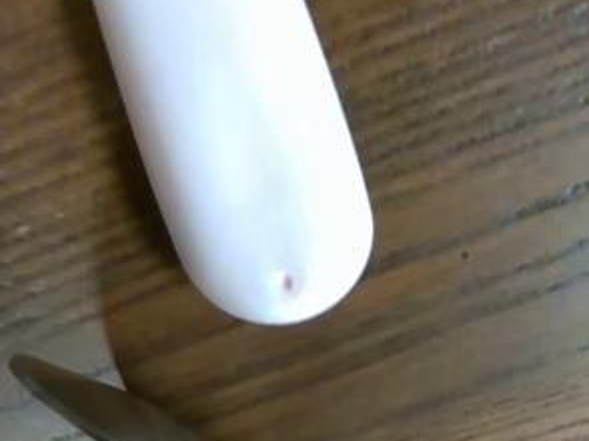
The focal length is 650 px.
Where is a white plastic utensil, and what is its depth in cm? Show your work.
Position in the image: (223, 73)
Edge pixels: (141, 148), (331, 84)
Size in the image = √((331 − 141)² + (148 − 84)²) = 200 px
True size ≈ 2.1 cm
Depth = focal length × true size / size in the image = 650 × 2.1 / 200 = 6.8 cm
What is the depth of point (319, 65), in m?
0.068
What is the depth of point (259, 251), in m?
0.072
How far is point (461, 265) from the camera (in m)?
0.079
